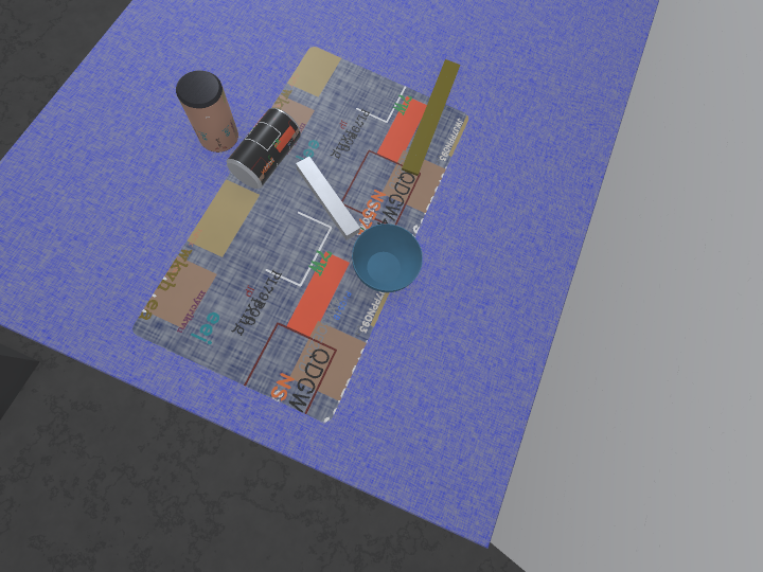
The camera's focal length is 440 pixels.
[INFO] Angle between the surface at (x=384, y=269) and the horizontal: 0 degrees
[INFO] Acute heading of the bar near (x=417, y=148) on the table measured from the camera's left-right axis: 70 degrees
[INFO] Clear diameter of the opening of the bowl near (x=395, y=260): 0.106 m
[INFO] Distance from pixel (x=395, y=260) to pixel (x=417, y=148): 0.214 m
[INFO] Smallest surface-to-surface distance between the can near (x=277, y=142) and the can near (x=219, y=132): 0.027 m
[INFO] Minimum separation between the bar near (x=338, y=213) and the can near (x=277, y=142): 0.021 m
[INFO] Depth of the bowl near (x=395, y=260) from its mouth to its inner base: 0.053 m
